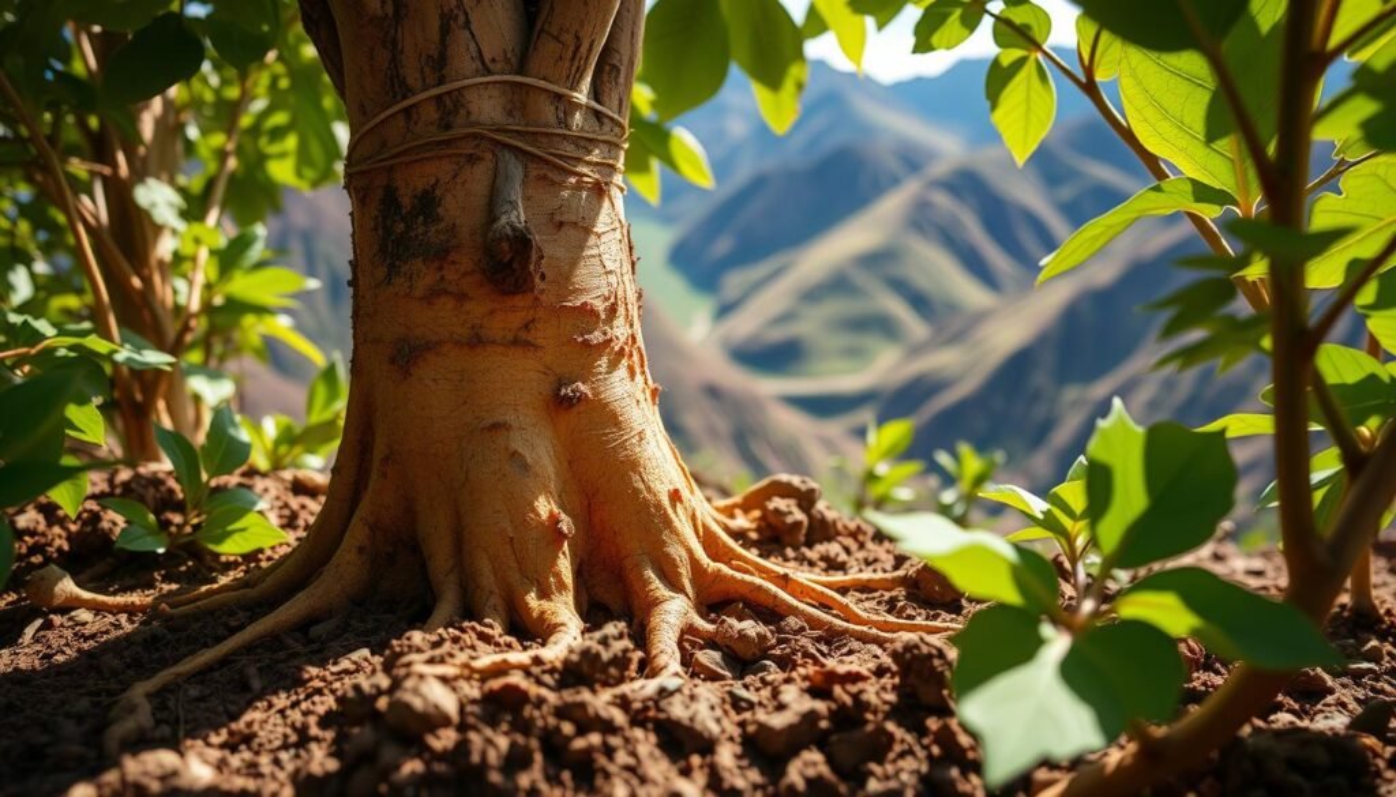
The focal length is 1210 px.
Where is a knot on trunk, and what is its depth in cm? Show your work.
Position in the image: (511, 232)
Edges: (506, 149), (516, 292)
Size in the image = sqrt((516 - 506)^2 + (292 - 149)^2) = 143 px
Real size ≈ 8.6 cm
Distance from the camera = focal length * real size / size in the image = 1210 * 8.6 / 143 = 72.8 cm
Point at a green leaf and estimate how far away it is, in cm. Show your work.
Position in the image: (1226, 620)
Edges: (1128, 589), (1340, 657)
Size in the image = sqrt((1340 - 1128)^2 + (657 - 589)^2) = 223 px
Real size ≈ 9.4 cm
Distance from the camera = focal length * real size / size in the image = 1210 * 9.4 / 223 = 51.0 cm
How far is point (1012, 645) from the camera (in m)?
0.517
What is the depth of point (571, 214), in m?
0.765
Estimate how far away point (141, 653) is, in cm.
73.7
